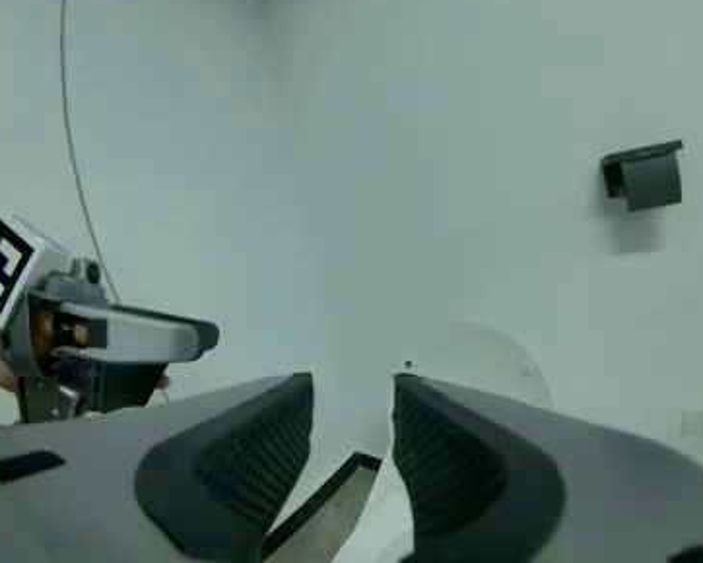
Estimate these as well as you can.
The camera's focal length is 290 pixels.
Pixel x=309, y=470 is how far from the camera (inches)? 45.8
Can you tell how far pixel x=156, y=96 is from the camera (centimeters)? 71.3
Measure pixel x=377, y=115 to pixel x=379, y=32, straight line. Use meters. 0.310
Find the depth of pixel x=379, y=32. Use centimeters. 77.0
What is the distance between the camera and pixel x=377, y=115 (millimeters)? 866
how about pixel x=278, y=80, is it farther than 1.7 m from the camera No.
